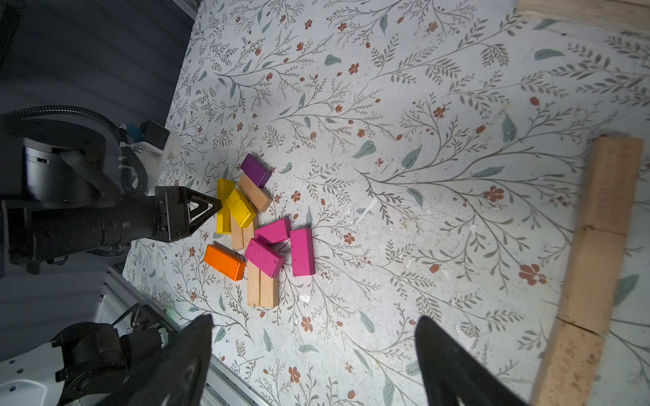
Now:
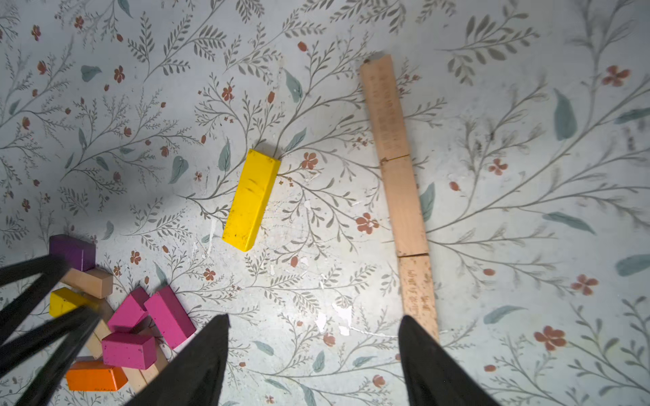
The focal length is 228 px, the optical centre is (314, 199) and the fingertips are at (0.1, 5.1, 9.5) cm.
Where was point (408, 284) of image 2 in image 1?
[563, 352]
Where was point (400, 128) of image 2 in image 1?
[624, 206]
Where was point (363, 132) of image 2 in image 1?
[568, 194]
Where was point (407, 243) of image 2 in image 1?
[580, 314]
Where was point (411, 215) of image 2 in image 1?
[600, 291]
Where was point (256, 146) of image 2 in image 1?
[445, 161]
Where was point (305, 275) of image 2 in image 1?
[439, 285]
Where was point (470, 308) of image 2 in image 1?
out of view
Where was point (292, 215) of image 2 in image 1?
[452, 230]
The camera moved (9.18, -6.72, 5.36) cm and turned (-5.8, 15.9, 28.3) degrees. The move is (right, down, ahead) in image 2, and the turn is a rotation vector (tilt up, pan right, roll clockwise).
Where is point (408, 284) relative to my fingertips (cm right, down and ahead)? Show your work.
In image 1: (563, 352)
Lens distortion: small
With the camera's turn undone = (563, 352) rotated by (5.8, -15.9, -28.3) degrees = (475, 205)
Parallax in y = 205 - 284 = -79 px
Pixels from centre = 205 - 199 = 6 px
Depth = (focal length × move down - pixels from centre × move ahead) / parallax = (228 × (-6.72) - 6 × 5.36) / (-79) = (-1532.16 - 32.16) / (-79) = -1564.32 / (-79) = 19.8 cm
Right of the camera ≈ 8.1 cm
Down from the camera ≈ 6.9 cm
Offset = (right, down, depth) - fingertips = (8.1, 6.9, 19.8) - (0.1, 5.1, 9.5) = (8.0, 1.8, 10.3) cm
If I closed now, would that point be between the fingertips? no
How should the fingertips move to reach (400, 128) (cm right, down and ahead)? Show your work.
In image 1: (624, 206)
Lens distortion: small
With the camera's turn undone = (624, 206) rotated by (5.8, -15.9, -28.3) degrees = (469, 83)
Parallax in x = 469 - 400 = 69 px
Pixels from centre = 469 - 314 = 155 px
Depth = (focal length × move right - pixels from centre × move ahead) / parallax = (228 × 9.18 - 155 × 5.36) / 69 = (2093.04 - 830.8) / 69 = 1262.24 / 69 = 18.3 cm
Right of the camera ≈ 6.9 cm
Down from the camera ≈ -5.3 cm
Offset = (right, down, depth) - fingertips = (6.9, -5.3, 18.3) - (0.1, 5.1, 9.5) = (6.8, -10.4, 8.8) cm
If I closed now, would that point be between the fingertips? no
